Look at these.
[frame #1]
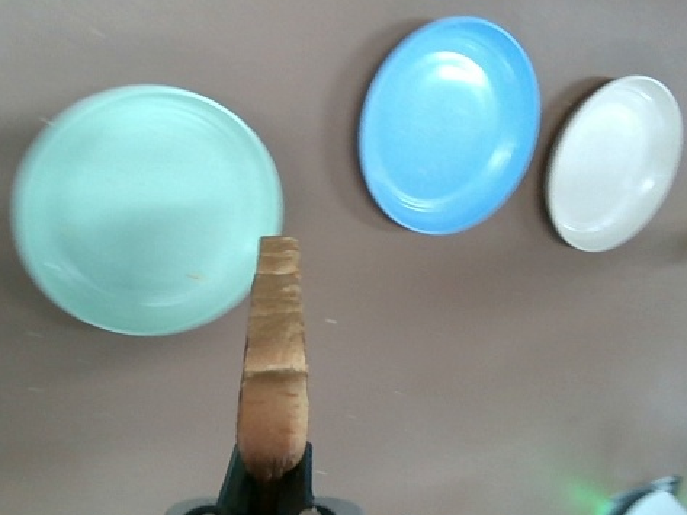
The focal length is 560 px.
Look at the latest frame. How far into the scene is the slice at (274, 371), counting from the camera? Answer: 12.8 centimetres
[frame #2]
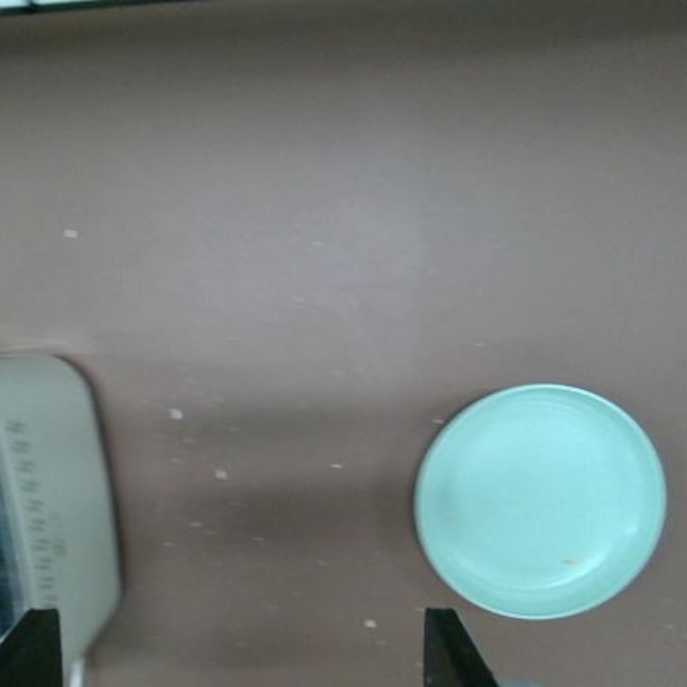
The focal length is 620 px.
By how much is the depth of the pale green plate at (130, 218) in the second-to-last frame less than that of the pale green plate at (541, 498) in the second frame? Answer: 7.2 centimetres
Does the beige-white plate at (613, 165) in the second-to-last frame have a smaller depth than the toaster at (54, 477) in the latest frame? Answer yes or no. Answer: no
